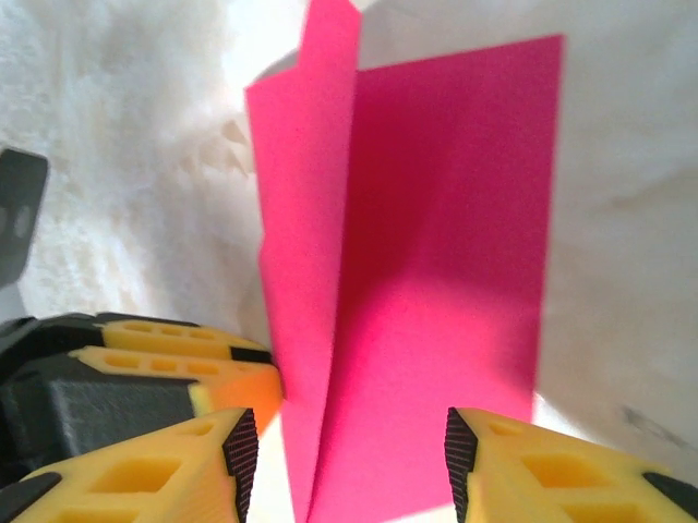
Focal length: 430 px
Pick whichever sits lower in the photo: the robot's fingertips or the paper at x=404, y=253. the robot's fingertips
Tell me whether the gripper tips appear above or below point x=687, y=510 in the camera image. above
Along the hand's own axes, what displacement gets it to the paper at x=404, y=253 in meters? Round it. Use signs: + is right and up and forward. (0.01, 0.03, 0.04)
